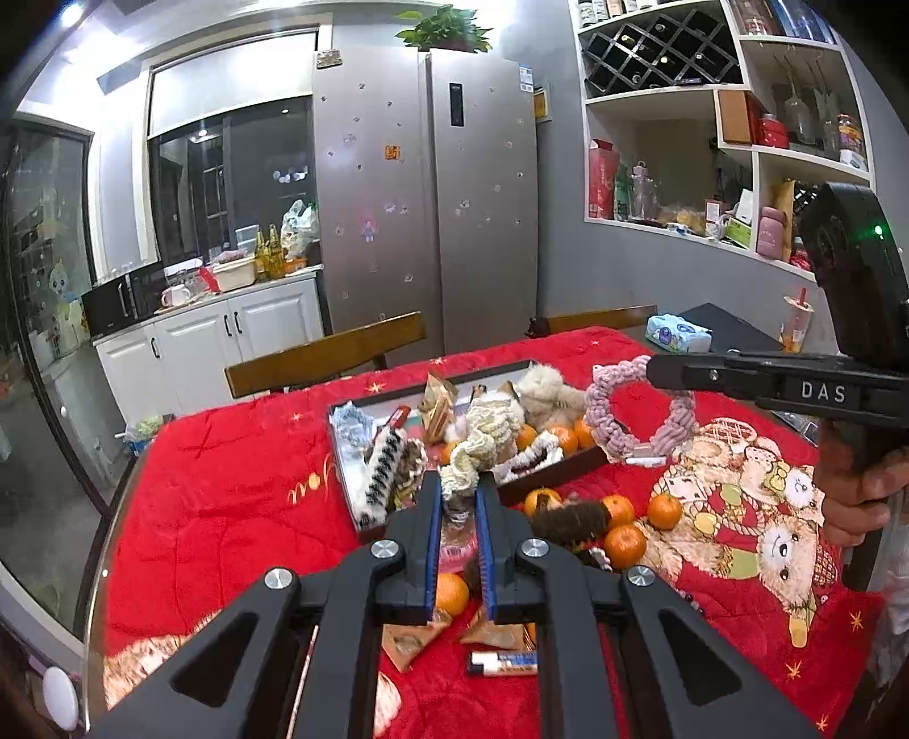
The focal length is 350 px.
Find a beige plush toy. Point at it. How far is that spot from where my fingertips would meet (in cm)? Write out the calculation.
Where the fingertips would meet: at (453, 478), depth ~ 13.1 cm
Beige plush toy: at (550, 403), depth ~ 42.6 cm
Ahead = object depth - fingertip depth = 42.6 - 13.1 = 29.5 cm
Right of the fingertips ~ 12.2 cm
Down from the fingertips ~ -1.5 cm
Distance = sqrt(ahead**2 + right**2 + down**2) = sqrt(29.5**2 + 12.2**2 + (-1.5)**2) = 32.0 cm
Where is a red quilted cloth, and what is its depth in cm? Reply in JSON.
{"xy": [238, 493], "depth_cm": 35.3}
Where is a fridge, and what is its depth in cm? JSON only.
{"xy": [427, 142], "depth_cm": 109.3}
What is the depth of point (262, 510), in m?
0.34
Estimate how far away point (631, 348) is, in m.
0.67
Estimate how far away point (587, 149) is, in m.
1.08
